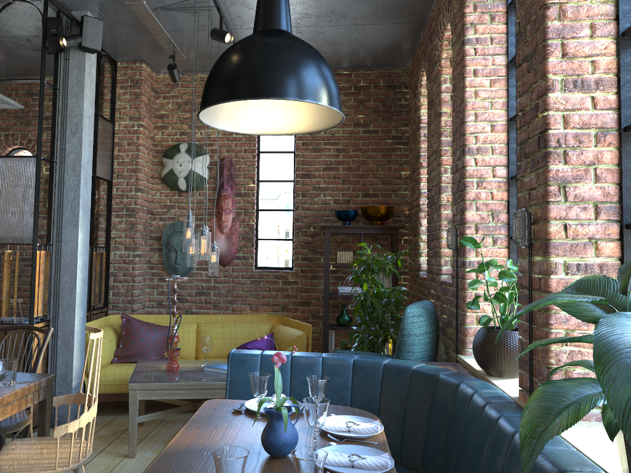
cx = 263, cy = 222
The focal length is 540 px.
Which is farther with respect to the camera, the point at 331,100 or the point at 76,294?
the point at 76,294

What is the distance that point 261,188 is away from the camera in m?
5.80

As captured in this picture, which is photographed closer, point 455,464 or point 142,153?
point 455,464

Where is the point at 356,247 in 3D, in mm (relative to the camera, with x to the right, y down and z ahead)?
(939, 251, 5509)

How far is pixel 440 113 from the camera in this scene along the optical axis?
12.8 feet

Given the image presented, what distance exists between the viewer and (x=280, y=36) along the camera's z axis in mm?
1822

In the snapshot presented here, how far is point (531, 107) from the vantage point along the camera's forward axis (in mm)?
2097

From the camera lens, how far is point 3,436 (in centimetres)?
284

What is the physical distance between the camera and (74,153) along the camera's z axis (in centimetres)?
433

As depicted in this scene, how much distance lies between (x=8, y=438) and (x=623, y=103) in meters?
4.25

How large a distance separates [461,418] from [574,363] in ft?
3.26

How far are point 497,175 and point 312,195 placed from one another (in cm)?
260

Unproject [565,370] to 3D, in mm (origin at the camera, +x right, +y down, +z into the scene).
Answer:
(1060, 519, 1904)

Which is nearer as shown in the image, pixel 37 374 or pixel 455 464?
pixel 455 464

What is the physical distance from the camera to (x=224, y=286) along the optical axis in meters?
5.65

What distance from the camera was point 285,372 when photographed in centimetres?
298

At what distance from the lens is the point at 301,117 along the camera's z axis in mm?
2180

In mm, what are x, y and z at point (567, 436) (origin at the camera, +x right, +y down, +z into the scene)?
(960, 676, 1717)

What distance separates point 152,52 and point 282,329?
2.96m

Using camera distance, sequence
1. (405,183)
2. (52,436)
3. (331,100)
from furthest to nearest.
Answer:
(405,183)
(52,436)
(331,100)

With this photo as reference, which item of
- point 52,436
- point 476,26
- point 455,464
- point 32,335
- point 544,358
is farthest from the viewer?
point 32,335

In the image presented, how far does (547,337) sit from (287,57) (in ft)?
4.37

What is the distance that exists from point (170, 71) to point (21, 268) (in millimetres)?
2794
